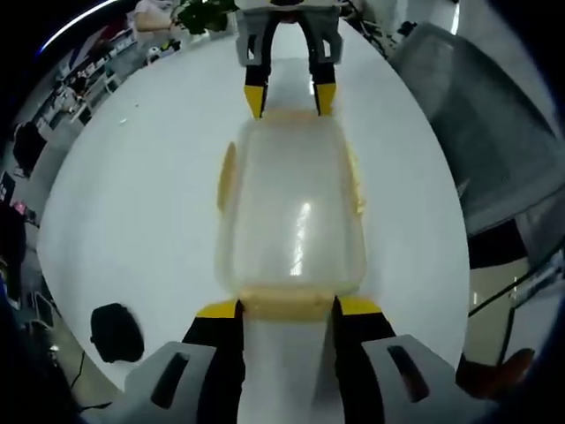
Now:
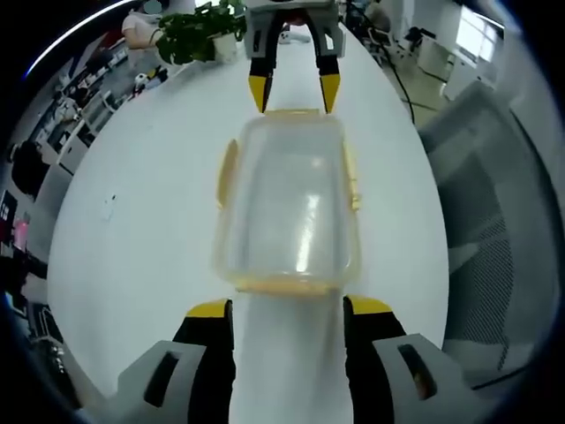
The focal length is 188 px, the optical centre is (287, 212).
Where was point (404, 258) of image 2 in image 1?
[381, 98]
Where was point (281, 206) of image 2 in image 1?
[285, 74]
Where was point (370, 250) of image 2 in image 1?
[352, 90]
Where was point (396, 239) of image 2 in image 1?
[372, 90]
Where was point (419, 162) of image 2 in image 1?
[386, 70]
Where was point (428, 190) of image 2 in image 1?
[394, 80]
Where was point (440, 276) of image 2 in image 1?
[418, 116]
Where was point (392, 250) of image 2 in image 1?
[369, 93]
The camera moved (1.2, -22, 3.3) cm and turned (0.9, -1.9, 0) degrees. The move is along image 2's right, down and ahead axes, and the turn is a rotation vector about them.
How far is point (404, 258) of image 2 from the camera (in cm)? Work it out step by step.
Match in image 1: (381, 98)
Lens distortion: too large to triangulate
Estimated depth ~ 18.1 cm
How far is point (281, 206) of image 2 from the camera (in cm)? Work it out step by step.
Match in image 1: (285, 74)
Lens distortion: too large to triangulate
Estimated depth ~ 22.2 cm
